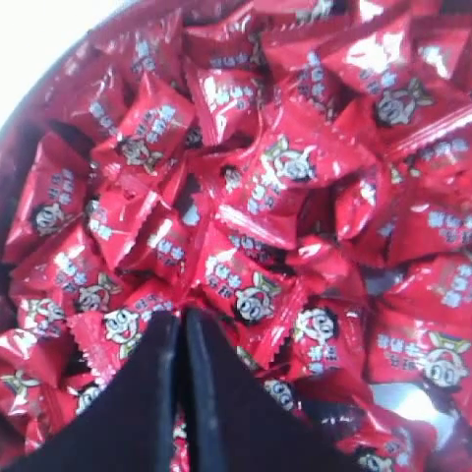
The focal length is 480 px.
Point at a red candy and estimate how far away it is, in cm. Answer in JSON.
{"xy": [54, 191], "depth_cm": 16.8}
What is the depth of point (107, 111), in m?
0.170
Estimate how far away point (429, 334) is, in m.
0.141
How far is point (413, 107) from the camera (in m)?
0.149
